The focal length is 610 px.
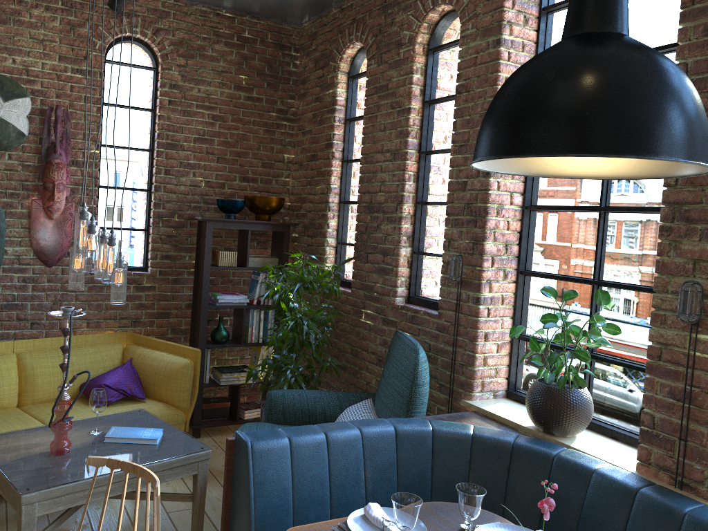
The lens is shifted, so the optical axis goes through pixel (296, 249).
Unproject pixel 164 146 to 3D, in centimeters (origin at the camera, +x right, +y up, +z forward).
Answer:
(-101, 79, 467)

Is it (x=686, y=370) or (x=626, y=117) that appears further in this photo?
(x=686, y=370)

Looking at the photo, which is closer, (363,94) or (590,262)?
(590,262)

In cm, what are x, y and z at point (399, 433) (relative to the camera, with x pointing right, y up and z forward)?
(45, -81, 267)

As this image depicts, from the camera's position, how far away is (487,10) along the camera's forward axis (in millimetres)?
3151

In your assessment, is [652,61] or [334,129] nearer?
[652,61]

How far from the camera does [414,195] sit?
12.4ft

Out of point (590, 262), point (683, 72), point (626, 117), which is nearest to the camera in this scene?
point (626, 117)

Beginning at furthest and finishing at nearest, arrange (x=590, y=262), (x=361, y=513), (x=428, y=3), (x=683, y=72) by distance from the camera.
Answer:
1. (x=428, y=3)
2. (x=590, y=262)
3. (x=361, y=513)
4. (x=683, y=72)

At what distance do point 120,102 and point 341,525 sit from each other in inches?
142

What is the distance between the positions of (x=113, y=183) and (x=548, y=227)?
10.2 feet

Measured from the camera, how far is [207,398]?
4829mm

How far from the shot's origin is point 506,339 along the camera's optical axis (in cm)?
323

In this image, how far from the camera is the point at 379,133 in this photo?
402 cm

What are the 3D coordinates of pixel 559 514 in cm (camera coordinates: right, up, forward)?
(103, -103, 238)

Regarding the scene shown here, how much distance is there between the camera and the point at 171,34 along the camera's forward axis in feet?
15.2

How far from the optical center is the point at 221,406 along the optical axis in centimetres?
474

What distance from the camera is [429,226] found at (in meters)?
3.73

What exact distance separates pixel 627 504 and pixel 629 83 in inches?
64.9

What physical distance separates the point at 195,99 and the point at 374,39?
58.8 inches

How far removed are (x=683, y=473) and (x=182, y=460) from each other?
2.12 metres

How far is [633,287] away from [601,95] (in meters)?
1.72

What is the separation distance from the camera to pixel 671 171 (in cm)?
152
